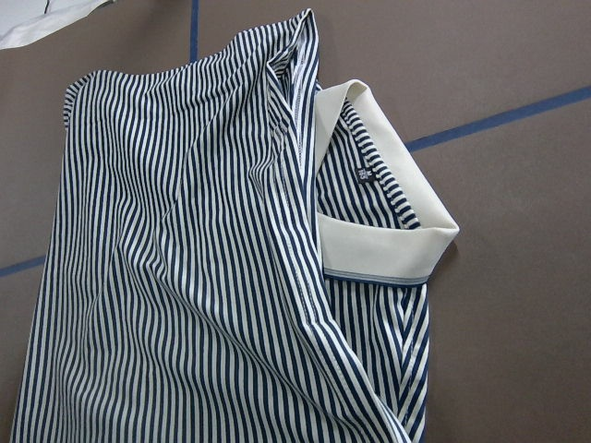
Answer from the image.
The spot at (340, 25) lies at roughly forty-two centimetres from the camera.
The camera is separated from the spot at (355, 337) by twenty-eight centimetres.
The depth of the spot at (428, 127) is thirty-three centimetres.
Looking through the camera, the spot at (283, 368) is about twenty-eight centimetres away.
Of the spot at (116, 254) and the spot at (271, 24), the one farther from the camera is the spot at (271, 24).
